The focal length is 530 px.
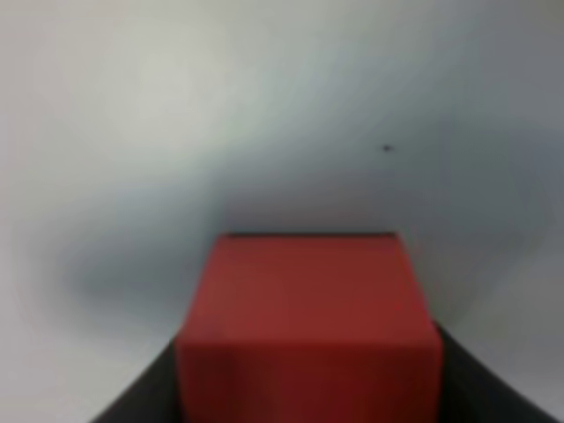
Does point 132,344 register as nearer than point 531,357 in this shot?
No

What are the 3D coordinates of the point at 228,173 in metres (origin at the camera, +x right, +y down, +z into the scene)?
(-0.011, -0.009, 0.117)

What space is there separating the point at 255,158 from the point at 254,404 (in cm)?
5.0

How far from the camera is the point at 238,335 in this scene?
9.5 centimetres

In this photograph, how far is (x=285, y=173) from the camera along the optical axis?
0.379ft

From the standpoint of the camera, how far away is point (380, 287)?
0.348 ft

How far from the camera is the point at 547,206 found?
11.2 centimetres

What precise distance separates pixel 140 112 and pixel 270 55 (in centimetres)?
3.0

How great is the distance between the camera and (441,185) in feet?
0.368

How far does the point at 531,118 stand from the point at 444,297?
44 millimetres

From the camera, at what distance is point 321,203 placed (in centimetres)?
11.7

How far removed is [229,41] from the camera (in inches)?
4.19

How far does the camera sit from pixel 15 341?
135 mm

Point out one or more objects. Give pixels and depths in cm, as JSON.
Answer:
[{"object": "red cube", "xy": [308, 318], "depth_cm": 9.9}]

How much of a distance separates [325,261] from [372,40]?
46mm

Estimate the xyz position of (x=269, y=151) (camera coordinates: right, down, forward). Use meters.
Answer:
(-0.002, -0.014, 0.114)

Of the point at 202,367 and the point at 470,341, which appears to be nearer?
the point at 202,367
